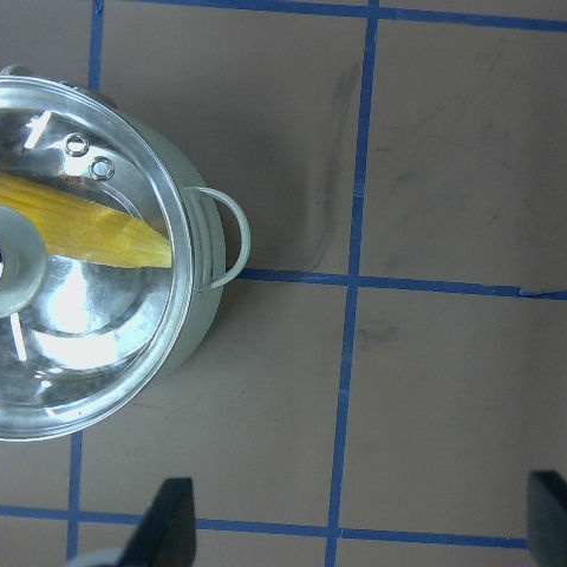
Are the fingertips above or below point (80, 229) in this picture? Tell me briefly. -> The fingertips appear below point (80, 229) in the picture.
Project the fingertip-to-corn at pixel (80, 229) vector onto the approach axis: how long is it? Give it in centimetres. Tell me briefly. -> About 24.9 cm, forward only.
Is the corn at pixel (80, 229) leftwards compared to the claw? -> yes
